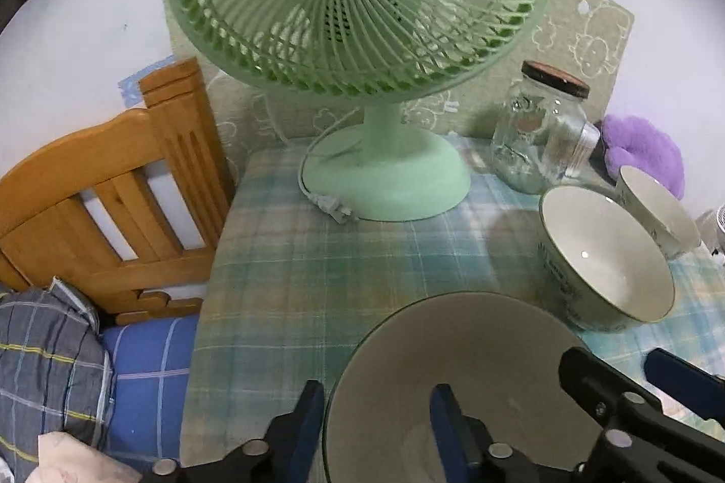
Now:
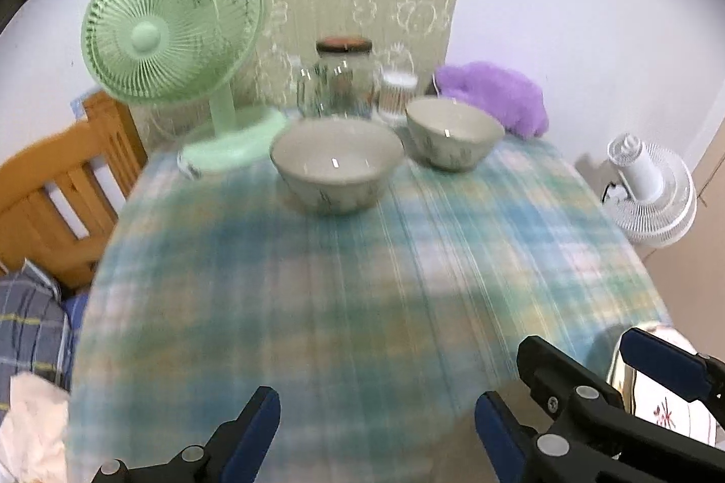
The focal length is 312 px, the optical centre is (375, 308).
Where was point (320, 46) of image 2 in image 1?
[539, 72]
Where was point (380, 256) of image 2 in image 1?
hidden
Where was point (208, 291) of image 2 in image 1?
hidden
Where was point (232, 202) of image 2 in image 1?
[434, 288]
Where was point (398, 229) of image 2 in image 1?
[634, 350]
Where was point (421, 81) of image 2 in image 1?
hidden
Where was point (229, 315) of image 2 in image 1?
out of view
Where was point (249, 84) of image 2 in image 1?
hidden
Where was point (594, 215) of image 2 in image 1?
out of view
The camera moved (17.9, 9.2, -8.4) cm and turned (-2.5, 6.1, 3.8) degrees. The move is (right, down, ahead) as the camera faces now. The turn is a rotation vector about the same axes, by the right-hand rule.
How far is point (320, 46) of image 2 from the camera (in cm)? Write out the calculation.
Same point in image 1: (539, 72)
Lens distortion: too large to triangulate
Depth by eye: about 27.8 cm
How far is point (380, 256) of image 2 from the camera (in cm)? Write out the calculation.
Same point in image 1: hidden, so can't triangulate
Depth by eye: about 28.5 cm
